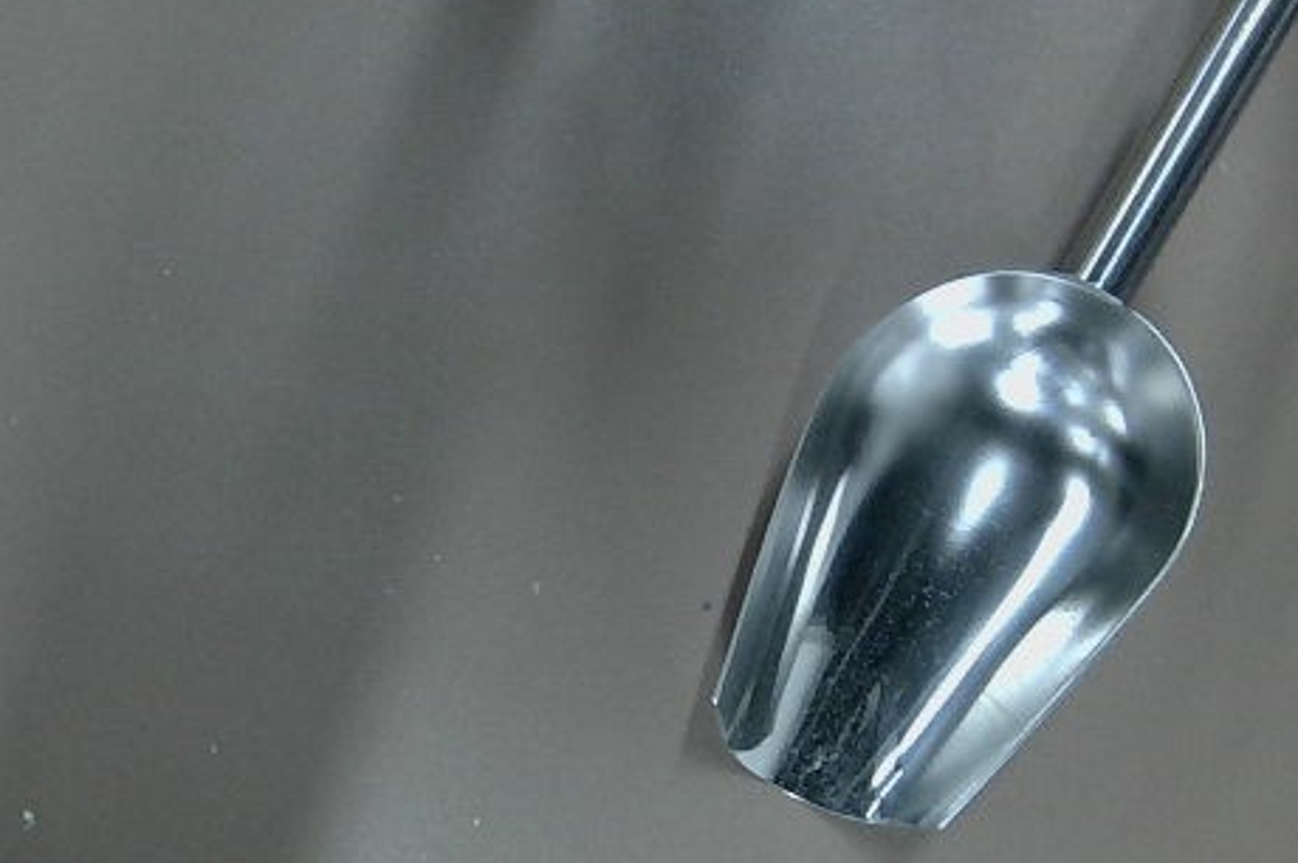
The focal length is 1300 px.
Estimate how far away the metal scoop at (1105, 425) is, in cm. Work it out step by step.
Real span: about 8.2 cm
Edges: (940, 287), (1195, 501)
Span in the image = sqrt((1195 - 940)^2 + (501 - 287)^2) = 333 px
Depth = focal length * real span / span in the image = 1300 * 8.2 / 333 = 32.0 cm
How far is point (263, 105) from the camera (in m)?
0.341
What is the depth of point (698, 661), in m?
0.350
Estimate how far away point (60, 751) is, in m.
0.334
